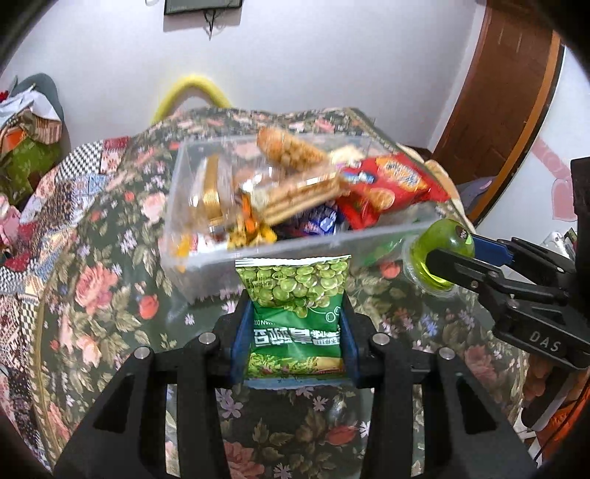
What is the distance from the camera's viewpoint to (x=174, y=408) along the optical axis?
12.8cm

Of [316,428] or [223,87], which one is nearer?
[316,428]

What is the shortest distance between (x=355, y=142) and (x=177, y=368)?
1.006 ft

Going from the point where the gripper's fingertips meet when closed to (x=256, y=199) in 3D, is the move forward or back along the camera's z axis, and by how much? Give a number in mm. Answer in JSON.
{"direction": "forward", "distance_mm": 38}

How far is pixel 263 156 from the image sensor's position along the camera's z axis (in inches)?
8.74

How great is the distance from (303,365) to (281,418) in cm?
9.5

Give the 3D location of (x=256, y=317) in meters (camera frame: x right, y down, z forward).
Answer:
(-0.019, 0.038, 0.102)

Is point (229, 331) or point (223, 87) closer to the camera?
point (229, 331)

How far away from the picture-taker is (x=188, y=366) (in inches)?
2.36

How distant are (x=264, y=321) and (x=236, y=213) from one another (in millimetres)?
91

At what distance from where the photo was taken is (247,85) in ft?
3.549

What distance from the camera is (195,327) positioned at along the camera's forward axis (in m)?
0.177

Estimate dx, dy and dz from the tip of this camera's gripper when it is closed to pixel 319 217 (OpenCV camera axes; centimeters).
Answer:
(2.1, -5.3, 6.9)

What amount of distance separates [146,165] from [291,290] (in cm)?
32.8

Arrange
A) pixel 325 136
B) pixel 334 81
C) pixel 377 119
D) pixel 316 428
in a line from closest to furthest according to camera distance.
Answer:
pixel 316 428 < pixel 325 136 < pixel 334 81 < pixel 377 119

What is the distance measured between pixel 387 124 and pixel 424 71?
0.599 meters

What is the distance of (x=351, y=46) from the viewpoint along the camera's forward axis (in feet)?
3.316

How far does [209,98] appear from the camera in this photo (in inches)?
41.72

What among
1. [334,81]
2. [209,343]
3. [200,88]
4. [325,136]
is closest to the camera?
[209,343]

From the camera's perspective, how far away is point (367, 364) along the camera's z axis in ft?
0.223

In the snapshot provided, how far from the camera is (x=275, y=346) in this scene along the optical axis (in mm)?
94

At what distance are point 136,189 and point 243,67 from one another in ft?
3.802

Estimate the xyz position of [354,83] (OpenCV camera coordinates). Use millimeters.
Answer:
(399, -1053, 1245)

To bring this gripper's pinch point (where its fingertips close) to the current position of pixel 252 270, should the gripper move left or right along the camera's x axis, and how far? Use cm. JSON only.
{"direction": "left", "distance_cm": 2.1}

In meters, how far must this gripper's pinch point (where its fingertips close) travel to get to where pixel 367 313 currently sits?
0.102

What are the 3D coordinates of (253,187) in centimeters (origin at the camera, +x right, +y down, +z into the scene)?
(-4.1, -4.8, 20.7)

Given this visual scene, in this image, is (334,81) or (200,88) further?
(334,81)
